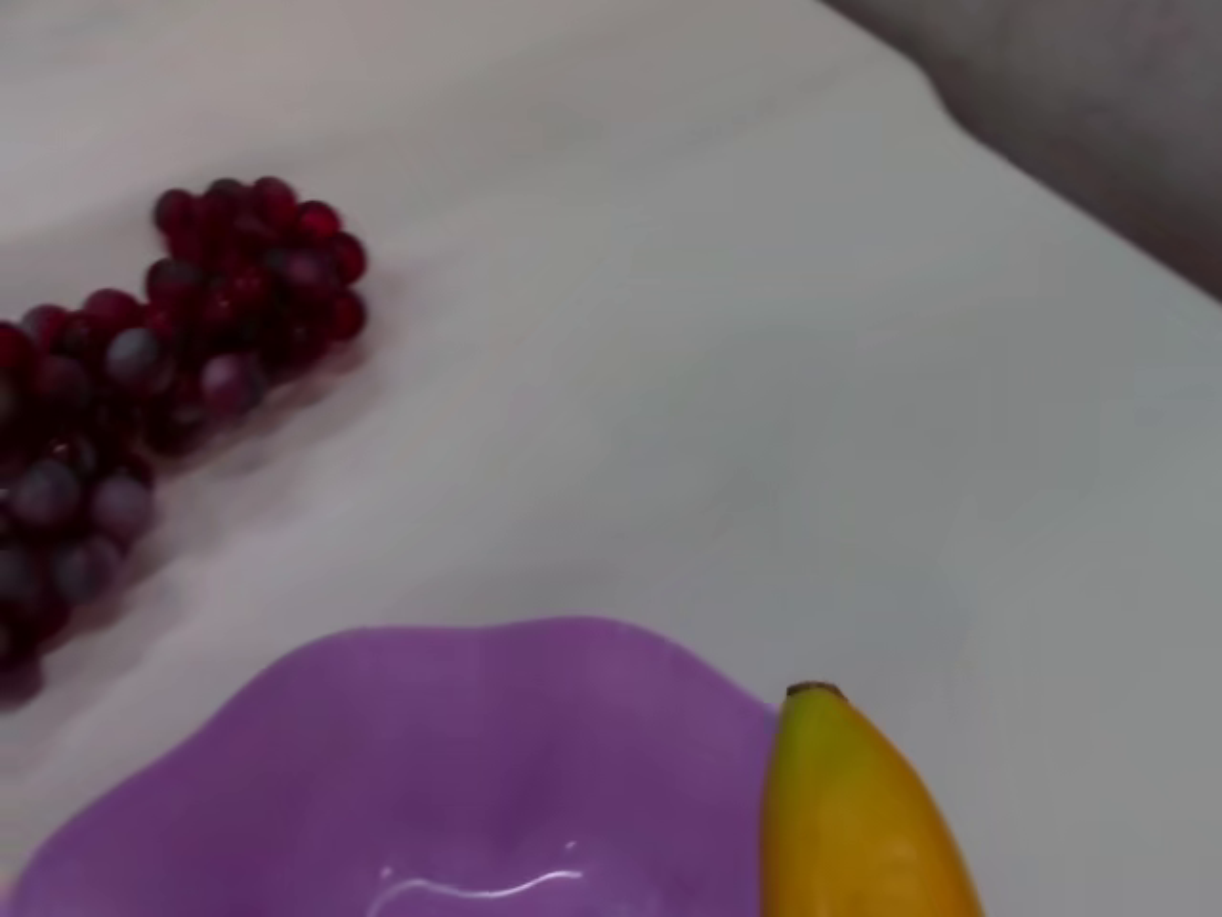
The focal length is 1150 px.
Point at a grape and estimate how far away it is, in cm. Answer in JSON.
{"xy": [144, 371], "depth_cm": 33.6}
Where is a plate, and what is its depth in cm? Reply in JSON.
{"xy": [422, 765], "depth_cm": 28.9}
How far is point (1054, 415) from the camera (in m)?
0.43
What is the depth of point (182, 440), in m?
0.37
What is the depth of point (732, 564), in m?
0.37
